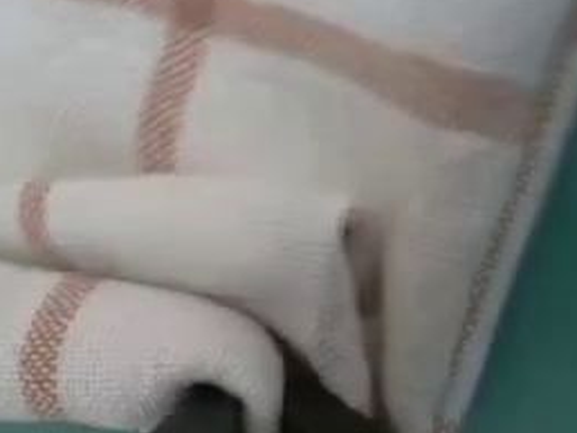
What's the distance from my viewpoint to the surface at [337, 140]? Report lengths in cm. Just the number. 11.5
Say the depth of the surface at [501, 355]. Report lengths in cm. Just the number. 12.1
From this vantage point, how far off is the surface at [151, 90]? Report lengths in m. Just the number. 0.124
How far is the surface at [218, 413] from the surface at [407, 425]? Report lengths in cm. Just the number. 4.2
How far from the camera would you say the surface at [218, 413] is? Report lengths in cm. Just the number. 8.6
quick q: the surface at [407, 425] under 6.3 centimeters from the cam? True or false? False
